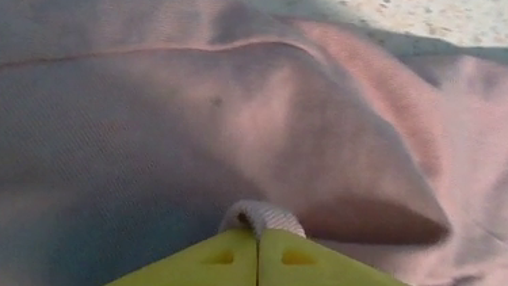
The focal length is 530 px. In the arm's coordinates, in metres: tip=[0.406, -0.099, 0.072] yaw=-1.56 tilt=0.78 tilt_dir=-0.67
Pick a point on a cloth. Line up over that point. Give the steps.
Cloth: pixel (29, 141)
Where the gripper would land: (186, 228)
Offset right in the picture ≈ -0.034 m
Offset up in the picture ≈ 0.019 m
Picture right, in the arm's axes = (cos(yaw), sin(yaw)) = (cos(-1.56), sin(-1.56)) = (0.011, -1.000)
Picture up, in the arm's axes = (-sin(yaw), cos(yaw)) = (1.000, 0.011)
Move = offset right · picture right + offset up · picture up = -0.034 · (0.011, -1.000) + 0.019 · (1.000, 0.011) = (0.019, 0.034) m
Goal = tip + move = (0.406, -0.099) + (0.019, 0.034) = (0.425, -0.065) m
Length of the move = √(0.019² + 0.034²) = 0.039 m
Lined up to begin with (within 0.02 m)? 0.039 ≥ 0.02, so no
